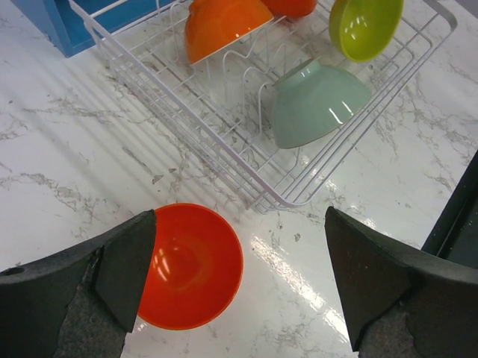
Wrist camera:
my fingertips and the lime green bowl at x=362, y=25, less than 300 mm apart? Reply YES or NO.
NO.
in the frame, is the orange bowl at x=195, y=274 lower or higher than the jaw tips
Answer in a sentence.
In the frame, the orange bowl at x=195, y=274 appears lower than the jaw tips.
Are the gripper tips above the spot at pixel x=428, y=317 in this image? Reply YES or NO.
YES.
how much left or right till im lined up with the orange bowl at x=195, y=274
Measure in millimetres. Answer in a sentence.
My estimate is 48 mm to the left.
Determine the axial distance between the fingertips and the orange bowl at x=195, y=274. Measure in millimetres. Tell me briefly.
36 mm ahead.
